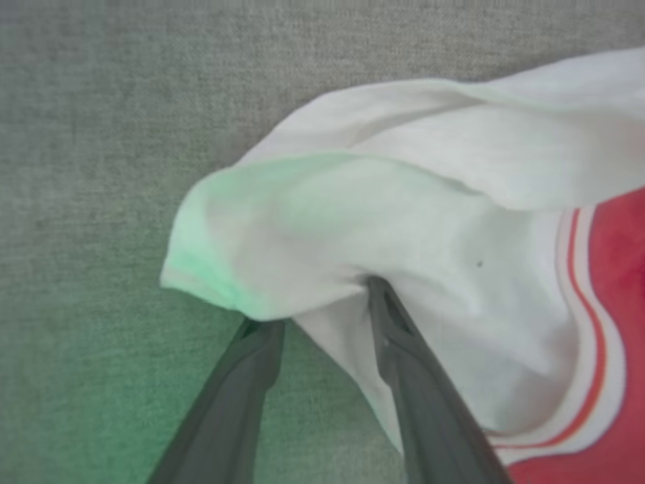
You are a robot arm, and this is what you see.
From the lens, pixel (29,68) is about 80 mm away.
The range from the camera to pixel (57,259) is 84 mm.
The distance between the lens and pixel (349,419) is 97 mm.
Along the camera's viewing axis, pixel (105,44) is 81 mm out.
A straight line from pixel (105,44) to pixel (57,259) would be 56 mm long.
